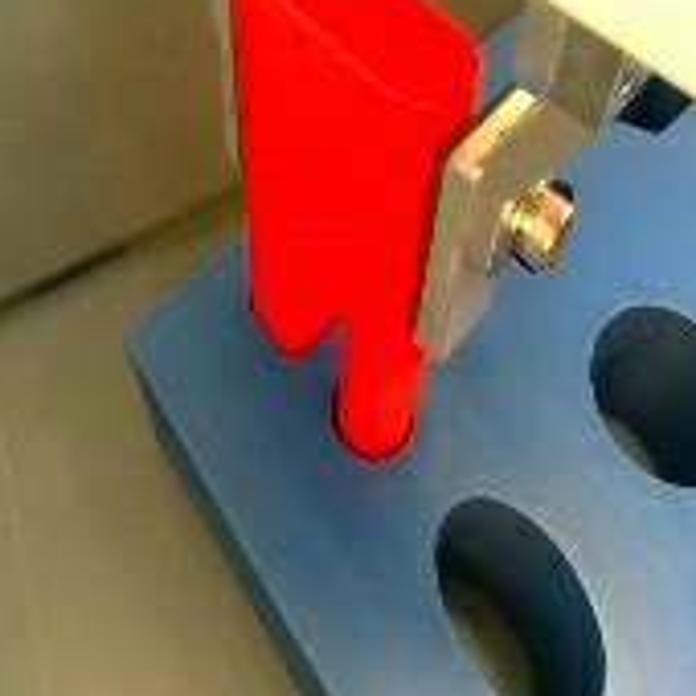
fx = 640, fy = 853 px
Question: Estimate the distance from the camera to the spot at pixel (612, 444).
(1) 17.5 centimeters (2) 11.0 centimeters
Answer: (1) 17.5 centimeters

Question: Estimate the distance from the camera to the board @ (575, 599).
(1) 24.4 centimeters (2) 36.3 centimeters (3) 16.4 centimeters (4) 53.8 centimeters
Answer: (3) 16.4 centimeters

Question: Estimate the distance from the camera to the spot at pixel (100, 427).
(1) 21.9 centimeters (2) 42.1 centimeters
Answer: (1) 21.9 centimeters

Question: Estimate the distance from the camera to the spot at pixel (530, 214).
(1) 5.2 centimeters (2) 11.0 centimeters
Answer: (2) 11.0 centimeters

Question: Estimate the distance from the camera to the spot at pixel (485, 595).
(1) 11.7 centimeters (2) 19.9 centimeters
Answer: (2) 19.9 centimeters

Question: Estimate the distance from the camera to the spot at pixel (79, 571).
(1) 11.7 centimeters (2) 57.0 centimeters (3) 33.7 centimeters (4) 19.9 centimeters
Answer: (4) 19.9 centimeters

